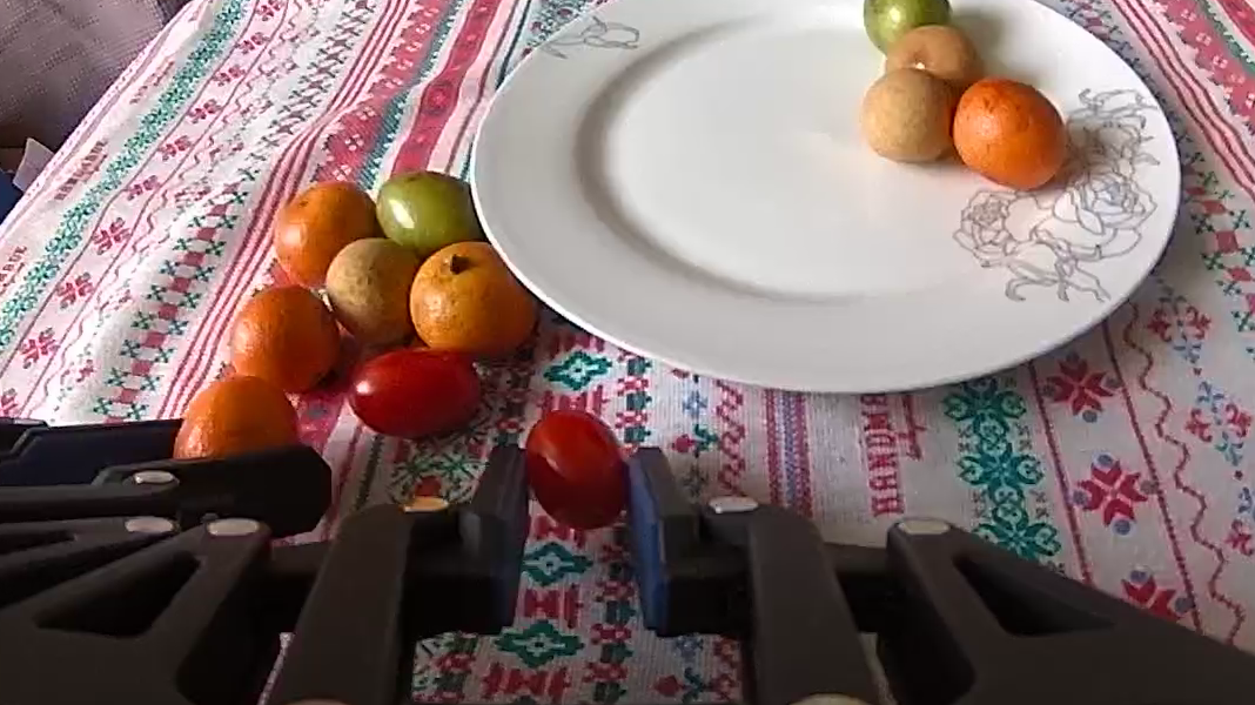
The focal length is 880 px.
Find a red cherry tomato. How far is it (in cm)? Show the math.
Pixel: (574, 458)
Endpoints: (569, 410), (584, 529)
Size in the image = sqrt((584 - 569)^2 + (529 - 410)^2) = 120 px
Actual size ≈ 2.0 cm
Depth = focal length * actual size / size in the image = 880 * 2.0 / 120 = 14.7 cm
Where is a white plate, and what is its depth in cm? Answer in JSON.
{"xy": [678, 183], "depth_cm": 24.3}
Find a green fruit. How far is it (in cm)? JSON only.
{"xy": [900, 2], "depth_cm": 25.2}
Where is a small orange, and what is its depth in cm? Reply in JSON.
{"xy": [1011, 135], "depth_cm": 19.9}
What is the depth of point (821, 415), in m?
0.180
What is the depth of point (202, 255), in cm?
27.6
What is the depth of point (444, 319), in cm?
20.8
